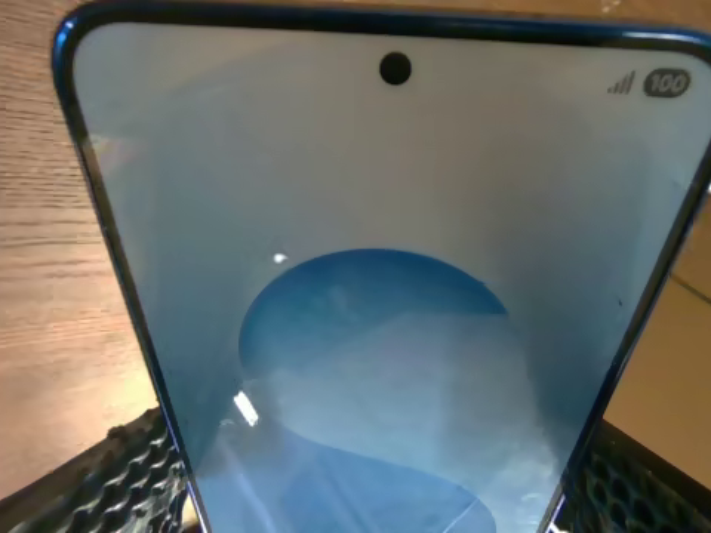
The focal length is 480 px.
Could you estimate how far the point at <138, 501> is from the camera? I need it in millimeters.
Somewhere near 78 mm.
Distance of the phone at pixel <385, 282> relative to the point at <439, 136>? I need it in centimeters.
It's about 2.3 cm.
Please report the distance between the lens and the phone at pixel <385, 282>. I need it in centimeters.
7.3 cm or so.
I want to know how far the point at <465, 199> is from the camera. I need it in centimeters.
6.5 cm.
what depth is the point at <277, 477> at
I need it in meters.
I'd say 0.097 m.
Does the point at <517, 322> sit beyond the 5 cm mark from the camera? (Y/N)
Y.
